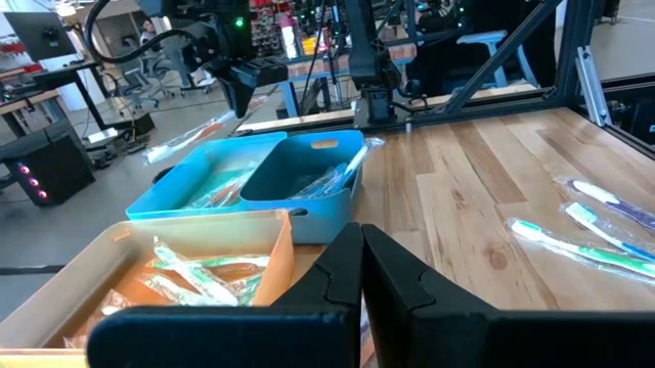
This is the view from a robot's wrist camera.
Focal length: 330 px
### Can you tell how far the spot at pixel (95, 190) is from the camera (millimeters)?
Looks like 3023 mm.

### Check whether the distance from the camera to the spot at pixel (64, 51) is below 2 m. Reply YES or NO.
NO

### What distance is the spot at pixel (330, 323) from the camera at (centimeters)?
That's 3.4 cm.

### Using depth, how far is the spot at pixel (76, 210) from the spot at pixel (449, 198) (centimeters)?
Somewhere around 324.0 cm.

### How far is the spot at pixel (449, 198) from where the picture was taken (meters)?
It's roughly 0.462 m from the lens.

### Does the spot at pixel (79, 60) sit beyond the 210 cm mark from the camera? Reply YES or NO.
YES

